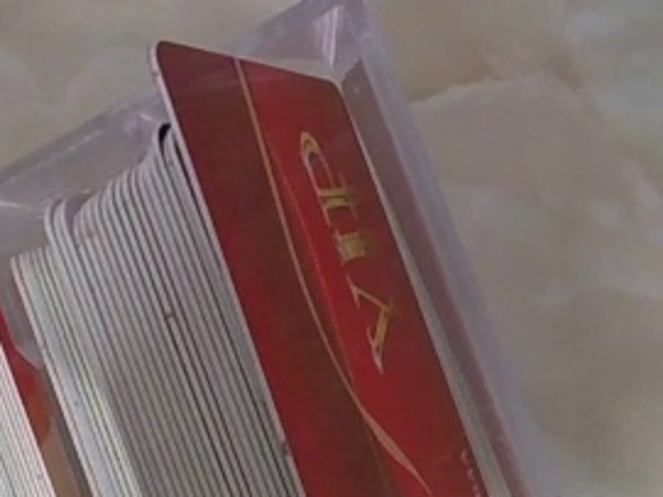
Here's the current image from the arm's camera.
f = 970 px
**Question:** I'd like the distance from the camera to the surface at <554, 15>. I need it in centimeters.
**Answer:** Around 15.4 cm

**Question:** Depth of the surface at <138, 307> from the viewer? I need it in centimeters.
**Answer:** Around 10.7 cm

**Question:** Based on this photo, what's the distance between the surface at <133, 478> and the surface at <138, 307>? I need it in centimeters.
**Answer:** Around 2.1 cm

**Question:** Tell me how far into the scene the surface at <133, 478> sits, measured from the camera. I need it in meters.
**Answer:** Around 0.112 m

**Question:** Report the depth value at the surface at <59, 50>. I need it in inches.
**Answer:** Around 7.2 in

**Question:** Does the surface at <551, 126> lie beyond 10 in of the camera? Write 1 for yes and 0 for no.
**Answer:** 0

